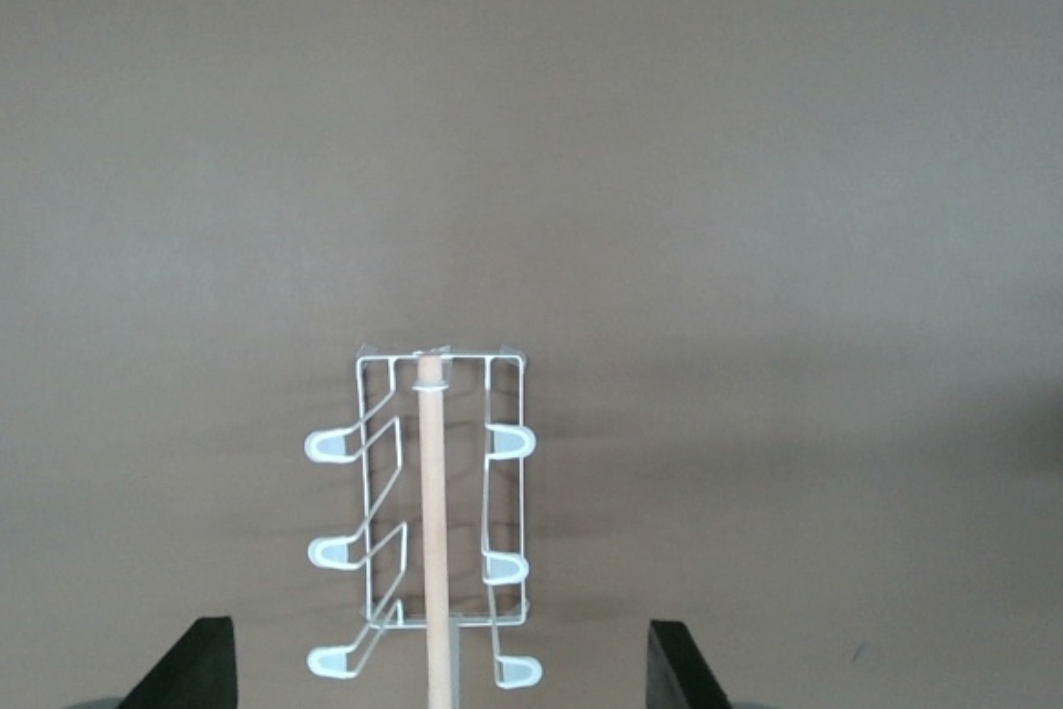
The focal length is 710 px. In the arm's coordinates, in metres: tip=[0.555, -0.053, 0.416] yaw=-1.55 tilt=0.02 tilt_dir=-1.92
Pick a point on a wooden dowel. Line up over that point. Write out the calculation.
Wooden dowel: pixel (433, 465)
Where the gripper would land: (463, 424)
Gap right in the image ~ -0.015 m
Gap up in the image ~ 0.000 m
Image right, in the arm's axes = (cos(yaw), sin(yaw)) = (cos(-1.55), sin(-1.55)) = (0.021, -1.000)
Image up, in the arm's axes = (-sin(yaw), cos(yaw)) = (1.000, 0.021)
Move = gap right * image right + gap up * image up = -0.015 * (0.021, -1.000) + 0.000 * (1.000, 0.021) = (0.000, 0.015) m
Target = tip + move = (0.555, -0.053) + (0.000, 0.015) = (0.555, -0.038) m
Distance to move = sqrt(0.000**2 + 0.015**2) = 0.015 m
Lined up before moving (within 0.02 m)? 0.015 < 0.02, so yes
